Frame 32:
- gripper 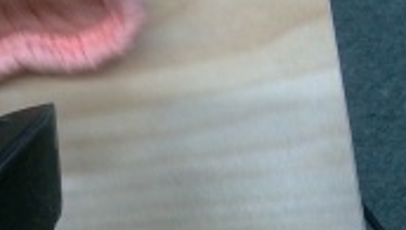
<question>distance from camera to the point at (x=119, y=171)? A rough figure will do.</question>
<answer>129 mm.</answer>
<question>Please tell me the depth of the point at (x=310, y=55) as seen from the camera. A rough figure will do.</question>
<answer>146 mm.</answer>
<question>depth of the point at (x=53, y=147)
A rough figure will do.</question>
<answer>93 mm.</answer>
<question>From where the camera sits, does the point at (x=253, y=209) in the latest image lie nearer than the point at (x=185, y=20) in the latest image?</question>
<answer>Yes.</answer>
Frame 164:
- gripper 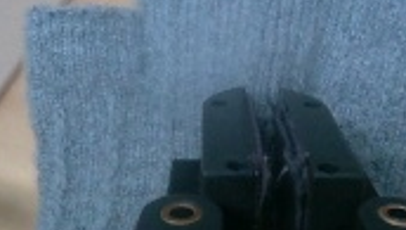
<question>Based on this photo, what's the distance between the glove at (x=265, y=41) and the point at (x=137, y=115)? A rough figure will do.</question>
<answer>36 mm.</answer>
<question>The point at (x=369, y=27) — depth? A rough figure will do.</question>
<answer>114 mm.</answer>
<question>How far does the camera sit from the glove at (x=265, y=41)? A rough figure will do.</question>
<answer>120 mm.</answer>
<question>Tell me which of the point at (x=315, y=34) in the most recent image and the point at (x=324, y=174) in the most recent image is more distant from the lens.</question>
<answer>The point at (x=315, y=34) in the most recent image.</answer>
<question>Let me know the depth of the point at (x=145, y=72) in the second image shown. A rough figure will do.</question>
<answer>128 mm.</answer>
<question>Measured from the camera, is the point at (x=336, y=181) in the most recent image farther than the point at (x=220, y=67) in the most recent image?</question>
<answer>No.</answer>
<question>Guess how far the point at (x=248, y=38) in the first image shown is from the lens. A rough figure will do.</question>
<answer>149 mm.</answer>
